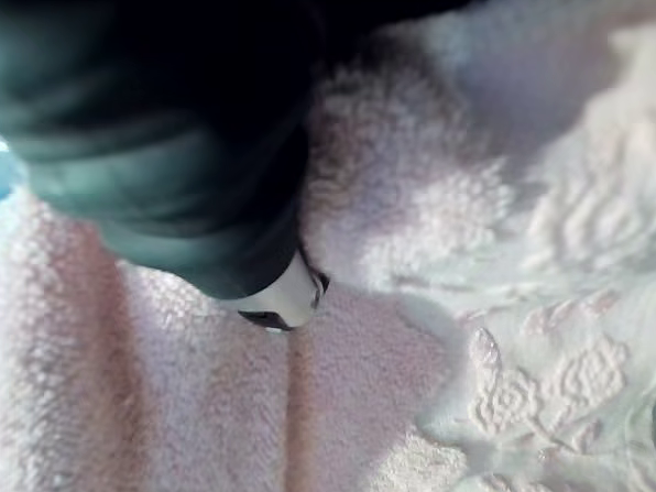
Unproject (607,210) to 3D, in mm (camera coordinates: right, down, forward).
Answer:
(78, -10, 97)

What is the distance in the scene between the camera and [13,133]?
0.042m

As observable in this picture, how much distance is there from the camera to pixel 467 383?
0.131 metres

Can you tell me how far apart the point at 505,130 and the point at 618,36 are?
0.089ft

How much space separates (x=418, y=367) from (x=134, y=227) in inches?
4.15

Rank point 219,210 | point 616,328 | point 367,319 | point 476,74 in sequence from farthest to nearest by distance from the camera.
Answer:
point 616,328 > point 367,319 > point 476,74 > point 219,210

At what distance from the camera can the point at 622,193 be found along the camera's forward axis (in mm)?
92

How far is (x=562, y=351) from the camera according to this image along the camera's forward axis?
5.19 inches

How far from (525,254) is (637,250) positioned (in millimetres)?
36

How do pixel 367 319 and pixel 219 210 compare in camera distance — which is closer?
pixel 219 210

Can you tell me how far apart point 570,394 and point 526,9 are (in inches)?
5.45

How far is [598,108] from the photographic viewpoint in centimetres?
9.3

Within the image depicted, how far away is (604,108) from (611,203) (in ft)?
0.083

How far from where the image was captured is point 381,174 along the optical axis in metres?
0.091

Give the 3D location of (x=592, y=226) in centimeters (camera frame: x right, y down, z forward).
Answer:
(7.7, -0.6, 10.1)

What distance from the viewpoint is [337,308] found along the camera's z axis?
0.109m

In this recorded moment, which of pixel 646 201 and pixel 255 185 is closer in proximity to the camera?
pixel 255 185

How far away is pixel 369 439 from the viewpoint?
12.1 cm

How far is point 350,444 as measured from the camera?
0.117m

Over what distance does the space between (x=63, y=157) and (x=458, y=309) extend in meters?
0.119

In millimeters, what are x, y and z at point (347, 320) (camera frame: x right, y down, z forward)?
(6, 25, 110)

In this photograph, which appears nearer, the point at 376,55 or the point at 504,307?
the point at 376,55

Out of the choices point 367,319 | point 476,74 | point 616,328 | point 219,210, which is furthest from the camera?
point 616,328
